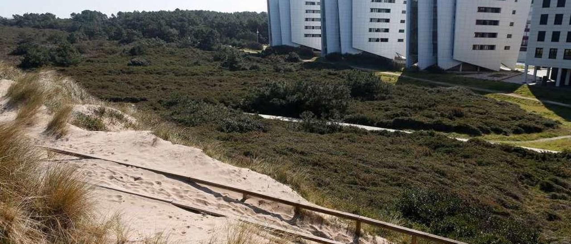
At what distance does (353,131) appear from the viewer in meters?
25.1

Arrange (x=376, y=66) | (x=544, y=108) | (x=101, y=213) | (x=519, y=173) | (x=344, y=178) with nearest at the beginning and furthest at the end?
(x=101, y=213), (x=344, y=178), (x=519, y=173), (x=544, y=108), (x=376, y=66)

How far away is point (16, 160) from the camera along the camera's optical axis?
6.19 m

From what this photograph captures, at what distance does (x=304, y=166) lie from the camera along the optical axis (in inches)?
632

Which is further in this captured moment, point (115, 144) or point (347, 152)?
point (347, 152)

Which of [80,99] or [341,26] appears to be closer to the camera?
[80,99]

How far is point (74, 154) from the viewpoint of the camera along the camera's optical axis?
10.3 m

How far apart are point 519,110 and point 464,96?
16.5 feet

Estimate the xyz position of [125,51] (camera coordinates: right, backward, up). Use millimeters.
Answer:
(-24356, -64188, 10738)

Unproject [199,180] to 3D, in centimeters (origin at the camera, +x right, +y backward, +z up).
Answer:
(-197, -968, -134)

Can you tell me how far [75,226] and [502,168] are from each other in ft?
59.2

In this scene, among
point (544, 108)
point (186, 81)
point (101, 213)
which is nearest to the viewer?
point (101, 213)

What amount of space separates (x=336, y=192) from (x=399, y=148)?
30.6 feet

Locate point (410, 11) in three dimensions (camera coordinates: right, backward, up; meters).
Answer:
(17.00, -57.41, 15.06)

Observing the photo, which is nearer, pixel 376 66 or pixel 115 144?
pixel 115 144

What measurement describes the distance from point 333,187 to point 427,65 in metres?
47.3

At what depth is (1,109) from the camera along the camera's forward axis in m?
13.5

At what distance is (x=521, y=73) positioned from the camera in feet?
170

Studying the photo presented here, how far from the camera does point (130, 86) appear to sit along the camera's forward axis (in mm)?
37125

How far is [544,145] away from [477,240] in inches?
731

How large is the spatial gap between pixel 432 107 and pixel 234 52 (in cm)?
3314

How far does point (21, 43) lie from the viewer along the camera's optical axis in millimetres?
63906

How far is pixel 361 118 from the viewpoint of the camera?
28.4m
